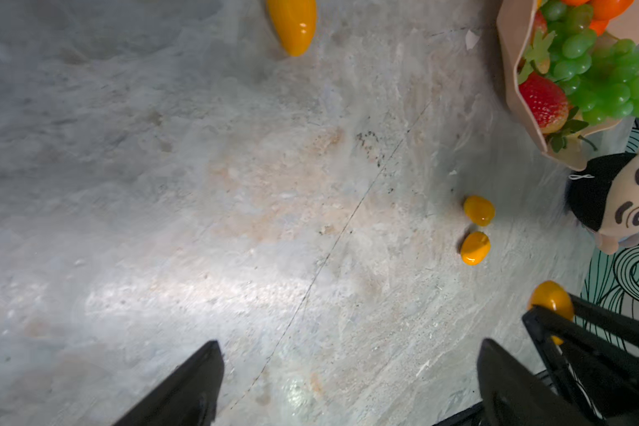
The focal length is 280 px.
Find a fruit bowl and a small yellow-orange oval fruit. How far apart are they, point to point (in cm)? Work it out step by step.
Fruit bowl: at (630, 26), depth ≈ 30.2 cm
Small yellow-orange oval fruit: at (474, 249), depth ≈ 29.0 cm
Gap across the image ≈ 28.3 cm
Depth gap = 30.2 − 29.0 = 1.2 cm
Total distance = √(gap across the image² + depth gap²) = √(28.3² + 1.2²) = 28.3 cm
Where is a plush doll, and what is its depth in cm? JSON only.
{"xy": [613, 192], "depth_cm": 38.6}
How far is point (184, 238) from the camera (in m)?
0.154
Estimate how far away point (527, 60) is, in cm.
21.9
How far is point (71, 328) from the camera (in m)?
0.135
